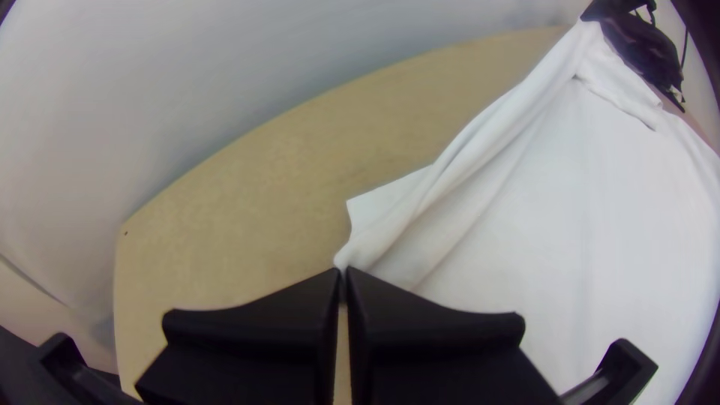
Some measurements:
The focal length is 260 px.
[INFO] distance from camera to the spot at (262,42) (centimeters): 25
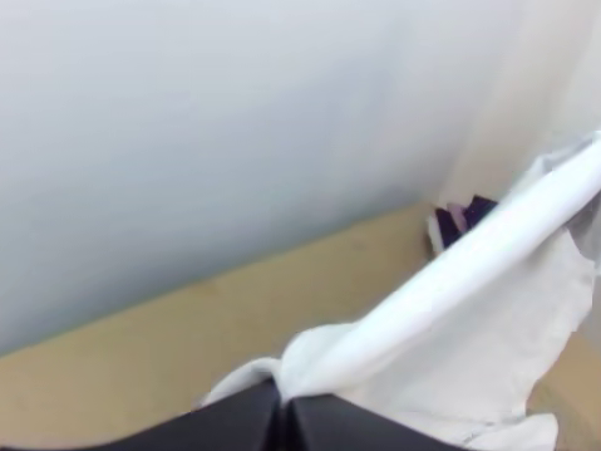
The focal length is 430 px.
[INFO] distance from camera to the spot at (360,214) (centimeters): 95
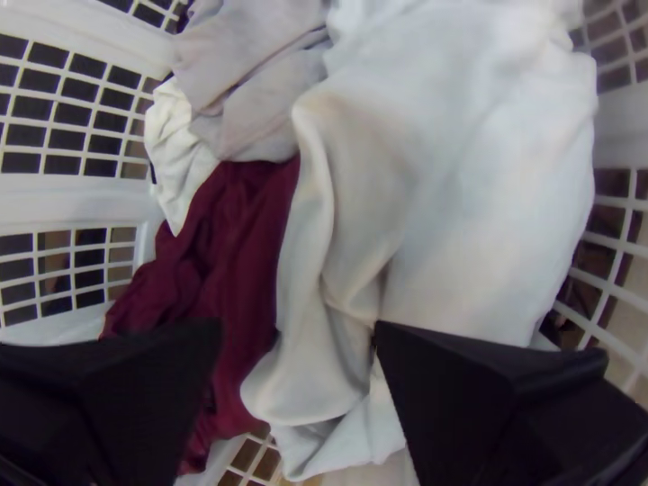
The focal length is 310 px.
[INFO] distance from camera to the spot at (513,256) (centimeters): 10
